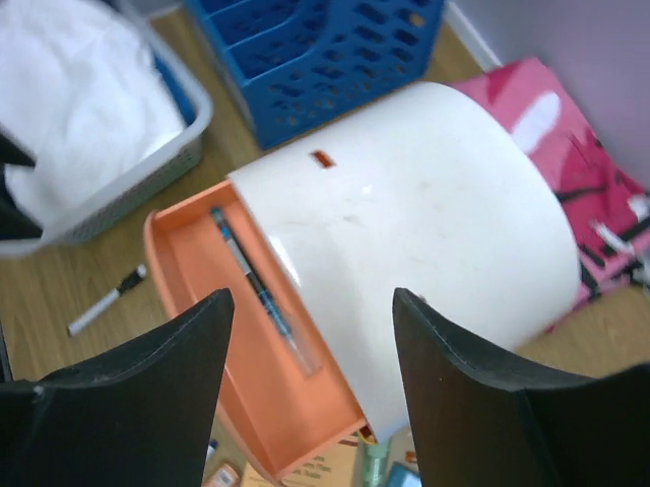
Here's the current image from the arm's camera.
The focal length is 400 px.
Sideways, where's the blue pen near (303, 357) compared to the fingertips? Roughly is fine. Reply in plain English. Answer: The TCP must translate sideways to align with the blue pen near (303, 357), by 1 centimetre to the left.
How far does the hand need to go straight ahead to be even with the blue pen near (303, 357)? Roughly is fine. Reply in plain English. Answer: Depth-wise, along the approach, the blue pen near (303, 357) lies in front of the fingers by 4 centimetres.
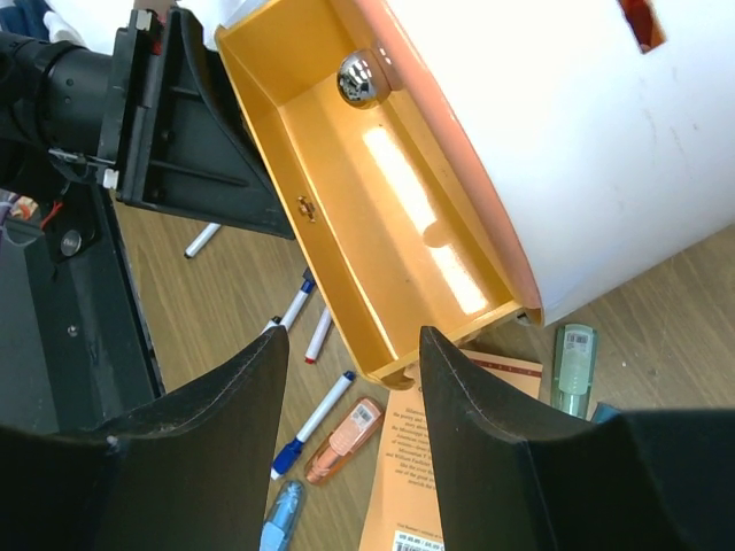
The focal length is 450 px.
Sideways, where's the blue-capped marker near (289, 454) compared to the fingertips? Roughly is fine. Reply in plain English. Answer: The TCP must translate sideways to align with the blue-capped marker near (289, 454), by 6 centimetres to the left.
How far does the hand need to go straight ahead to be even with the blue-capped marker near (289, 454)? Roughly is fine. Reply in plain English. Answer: Depth-wise, along the approach, the blue-capped marker near (289, 454) lies in front of the fingers by 5 centimetres.
